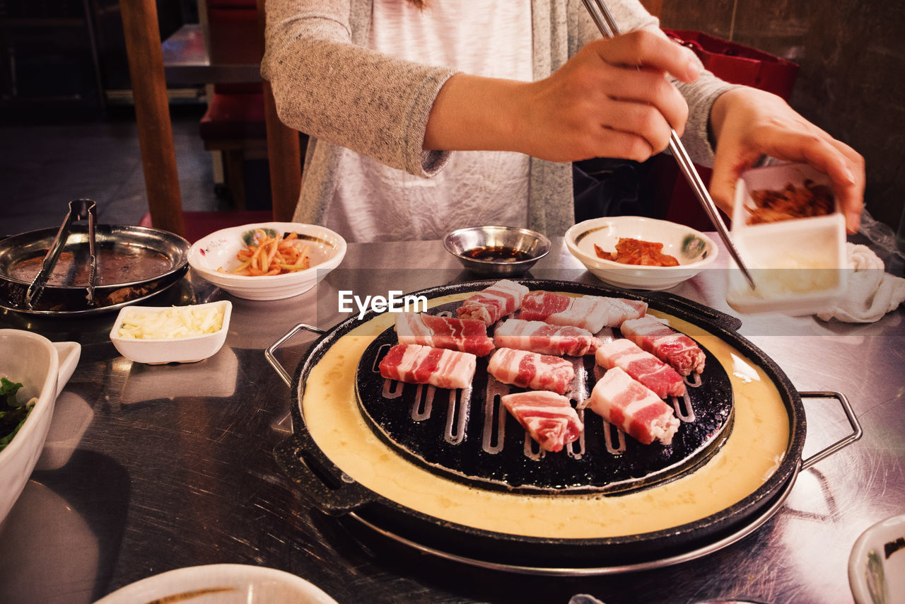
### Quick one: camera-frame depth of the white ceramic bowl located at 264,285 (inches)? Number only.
30.1

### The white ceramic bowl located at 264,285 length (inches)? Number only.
6.1

